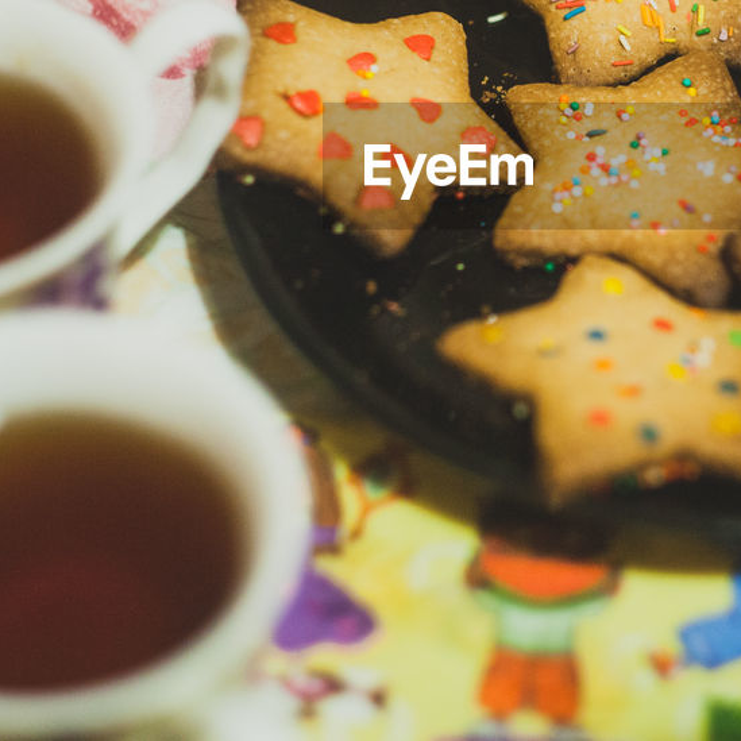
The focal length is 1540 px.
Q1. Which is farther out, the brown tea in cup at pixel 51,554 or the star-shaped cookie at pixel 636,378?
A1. the star-shaped cookie

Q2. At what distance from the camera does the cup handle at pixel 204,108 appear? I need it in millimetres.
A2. 315 mm

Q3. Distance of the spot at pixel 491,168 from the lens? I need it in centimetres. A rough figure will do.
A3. 37 cm

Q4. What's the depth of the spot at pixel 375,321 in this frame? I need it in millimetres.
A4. 333 mm

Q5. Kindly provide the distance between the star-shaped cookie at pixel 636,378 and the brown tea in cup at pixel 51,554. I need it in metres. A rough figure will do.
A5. 0.12 m

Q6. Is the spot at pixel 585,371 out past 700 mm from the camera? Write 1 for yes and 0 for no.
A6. 0

